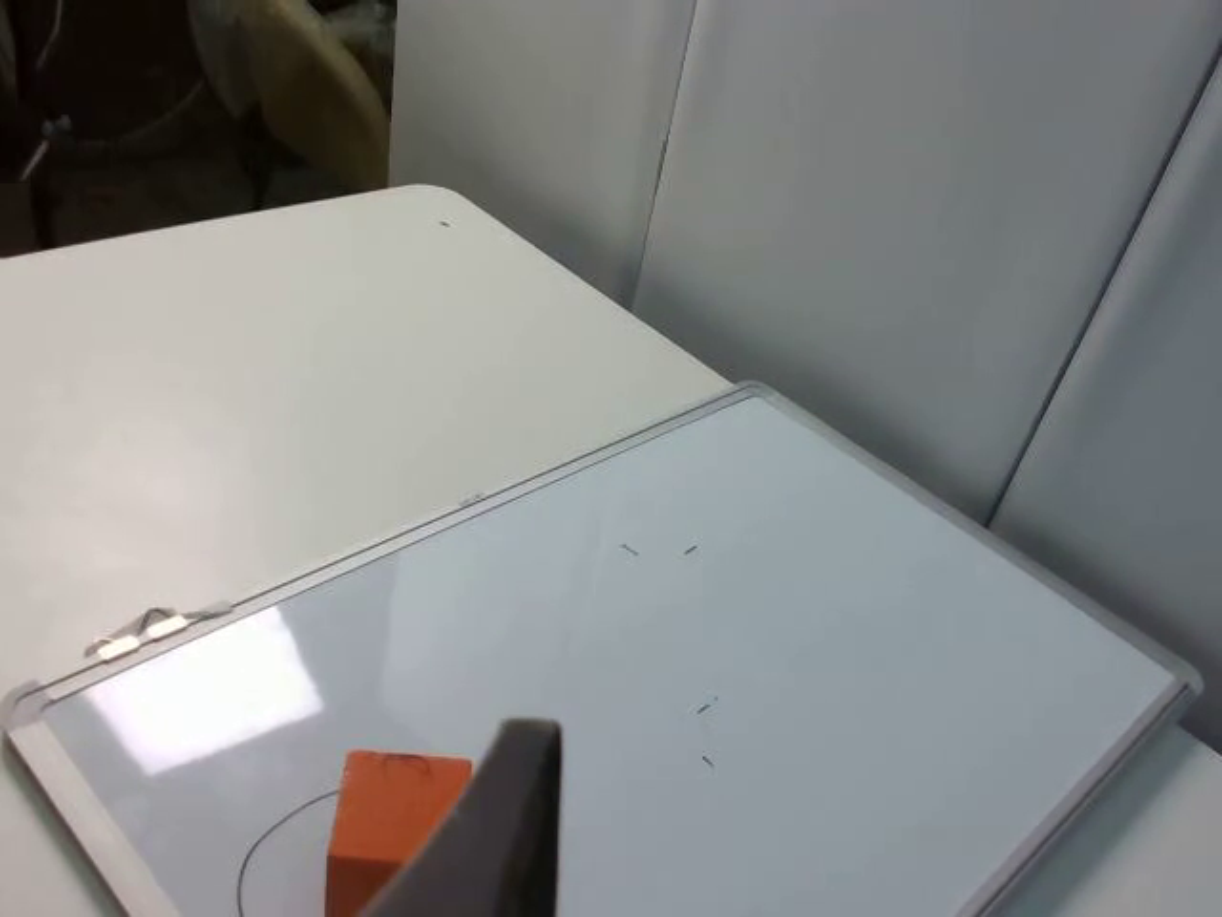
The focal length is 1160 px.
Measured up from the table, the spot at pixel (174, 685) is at 0 centimeters.
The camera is 49 centimeters above the table.
